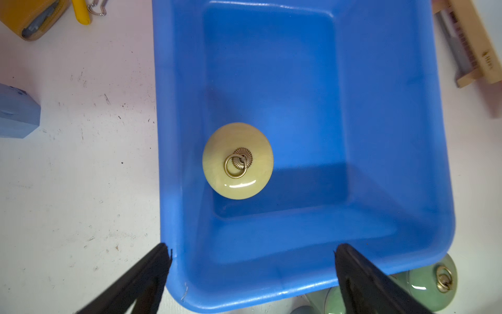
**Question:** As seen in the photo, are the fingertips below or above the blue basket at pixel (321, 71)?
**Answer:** The fingertips appear below the blue basket at pixel (321, 71) in the photo.

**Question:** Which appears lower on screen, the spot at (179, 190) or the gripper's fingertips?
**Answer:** In the photo, the gripper's fingertips appear lower than the spot at (179, 190).

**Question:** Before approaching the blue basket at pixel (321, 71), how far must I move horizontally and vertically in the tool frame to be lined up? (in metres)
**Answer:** It's 0.124 metres right and 0.071 metres up.

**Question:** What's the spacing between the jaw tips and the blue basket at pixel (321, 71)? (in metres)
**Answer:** I'd put it at 0.312 metres.

